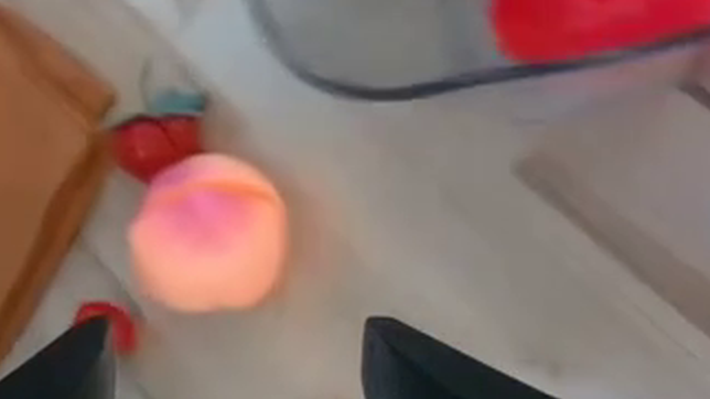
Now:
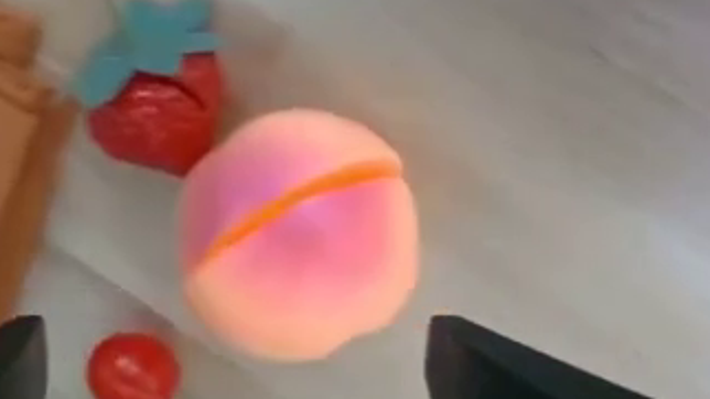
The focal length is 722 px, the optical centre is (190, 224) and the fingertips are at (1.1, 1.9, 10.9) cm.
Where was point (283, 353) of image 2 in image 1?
[172, 302]
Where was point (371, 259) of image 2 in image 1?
[230, 240]
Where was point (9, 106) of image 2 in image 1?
[79, 132]
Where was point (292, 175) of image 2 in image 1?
[196, 176]
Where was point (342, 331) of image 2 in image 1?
[207, 291]
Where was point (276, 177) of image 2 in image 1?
[187, 175]
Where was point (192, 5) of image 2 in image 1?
[197, 95]
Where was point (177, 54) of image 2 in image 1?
[170, 113]
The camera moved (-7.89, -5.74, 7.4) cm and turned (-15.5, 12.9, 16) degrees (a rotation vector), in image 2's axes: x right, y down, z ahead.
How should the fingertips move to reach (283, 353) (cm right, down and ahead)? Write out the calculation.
In image 1: (172, 302)
Lens distortion: small
Corrected for the turn = (172, 302) rotated by (15.5, -12.9, -16) degrees = (2, 132)
Disparity in x = 2 − 283 = -281 px
Pixels from centre = 2 − 190 = -188 px
Depth = (focal length × move right − pixels from centre × move ahead) / disparity = (722 × (-7.89) − (-188) × 7.4) / (-281) = (-5696.58 − (-1391.2)) / (-281) = -4305.38 / (-281) = 15.3 cm
Right of the camera = (x − centre x) × depth / focal length = (283 − 190) × 15.3 / 722 = 2.0 cm
Down from the camera = (y − centre y) × depth / focal length = (353 − 224) × 15.3 / 722 = 2.7 cm
From the fingertips = (right, down, depth) − fingertips = (2.0, 2.7, 15.3) − (1.1, 1.9, 10.9) = (0.9, 0.8, 4.4) cm
Between the fingers? no
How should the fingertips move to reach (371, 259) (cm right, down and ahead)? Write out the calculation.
In image 1: (230, 240)
Lens distortion: small
Corrected for the turn = (230, 240) rotated by (15.5, -12.9, -16) degrees = (41, 53)
Disparity in x = 41 − 371 = -330 px
Pixels from centre = 41 − 190 = -149 px
Depth = (focal length × move right − pixels from centre × move ahead) / disparity = (722 × (-7.89) − (-149) × 7.4) / (-330) = (-5696.58 − (-1102.6)) / (-330) = -4593.98 / (-330) = 13.9 cm
Right of the camera = (x − centre x) × depth / focal length = (371 − 190) × 13.9 / 722 = 3.5 cm
Down from the camera = (y − centre y) × depth / focal length = (259 − 224) × 13.9 / 722 = 0.7 cm
From the fingertips = (right, down, depth) − fingertips = (3.5, 0.7, 13.9) − (1.1, 1.9, 10.9) = (2.4, -1.2, 3.0) cm
Between the fingers? no
